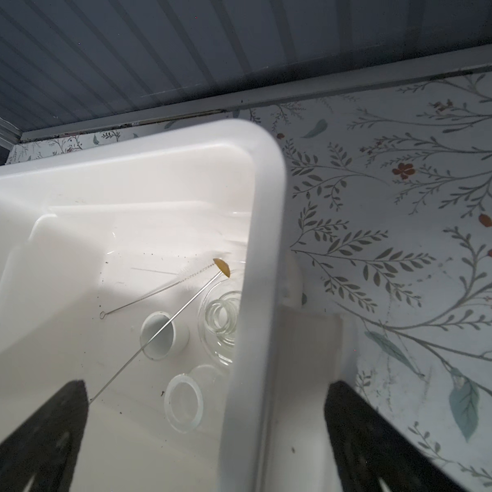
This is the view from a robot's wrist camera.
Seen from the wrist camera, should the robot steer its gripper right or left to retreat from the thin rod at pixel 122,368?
right
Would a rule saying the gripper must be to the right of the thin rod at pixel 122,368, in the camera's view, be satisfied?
yes
